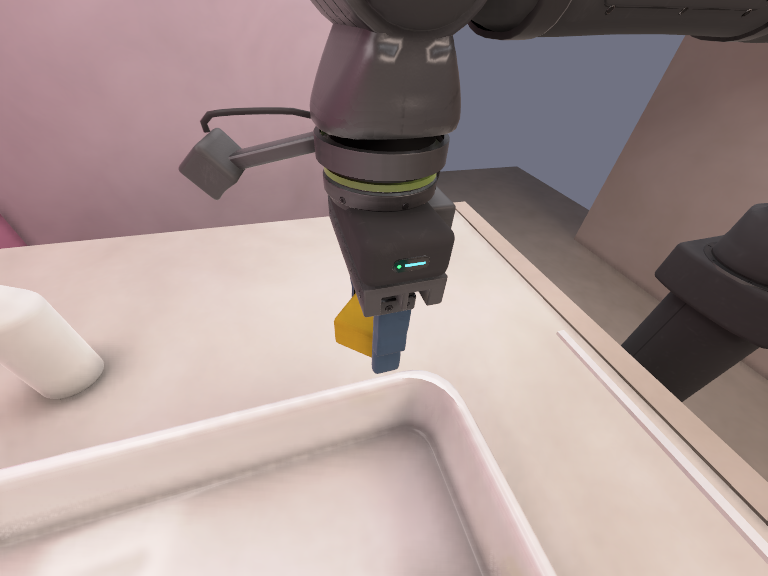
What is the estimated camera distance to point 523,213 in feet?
8.309

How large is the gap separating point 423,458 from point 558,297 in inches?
17.55

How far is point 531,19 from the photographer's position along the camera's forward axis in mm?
125

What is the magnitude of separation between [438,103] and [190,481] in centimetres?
41.8

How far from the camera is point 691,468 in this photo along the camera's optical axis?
0.273m

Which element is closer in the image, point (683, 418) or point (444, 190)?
point (683, 418)

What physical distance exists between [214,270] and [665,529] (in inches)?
31.58

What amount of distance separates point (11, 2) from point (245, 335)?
1083 millimetres

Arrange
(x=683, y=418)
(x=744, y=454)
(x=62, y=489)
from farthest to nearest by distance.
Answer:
(x=744, y=454) > (x=683, y=418) > (x=62, y=489)

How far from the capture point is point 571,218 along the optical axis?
8.239ft

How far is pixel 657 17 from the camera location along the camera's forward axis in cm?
14.8

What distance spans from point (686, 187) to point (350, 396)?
2139 millimetres

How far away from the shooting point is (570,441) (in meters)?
0.415

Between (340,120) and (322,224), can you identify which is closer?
(340,120)

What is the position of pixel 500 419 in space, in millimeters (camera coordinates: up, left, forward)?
(-187, -166, 433)

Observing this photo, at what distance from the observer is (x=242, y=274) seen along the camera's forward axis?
0.637 meters

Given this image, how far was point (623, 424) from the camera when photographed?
0.437m

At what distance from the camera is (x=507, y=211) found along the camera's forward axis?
2544 millimetres

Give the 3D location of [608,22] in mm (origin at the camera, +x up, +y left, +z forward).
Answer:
(124, -105, 142)

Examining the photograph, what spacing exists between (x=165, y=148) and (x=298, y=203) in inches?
18.96

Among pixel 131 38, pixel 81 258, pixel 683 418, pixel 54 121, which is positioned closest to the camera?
pixel 683 418

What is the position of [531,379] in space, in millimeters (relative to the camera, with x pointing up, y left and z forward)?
(-146, -235, 484)

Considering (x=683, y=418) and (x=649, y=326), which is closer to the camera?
(x=683, y=418)
